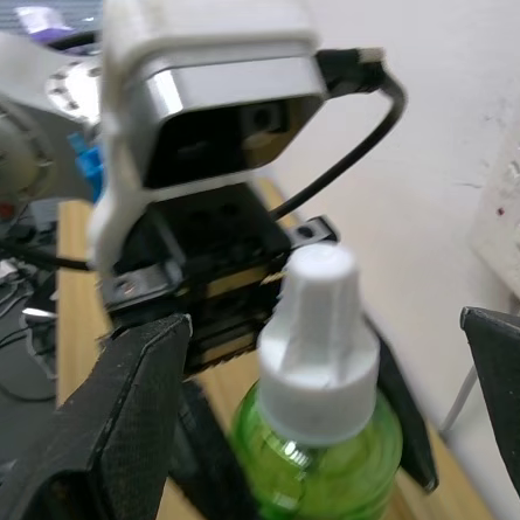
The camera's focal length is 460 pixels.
In image coordinates where y increases downward, which object has the bigger y value: the bottle at (314,435) or the white cap at (317,344)?
The bottle

Using screen coordinates where y increases downward, is the dy needed to move a cursor from the bottle at (314,435) to the white cap at (317,344) negative or positive?
Negative

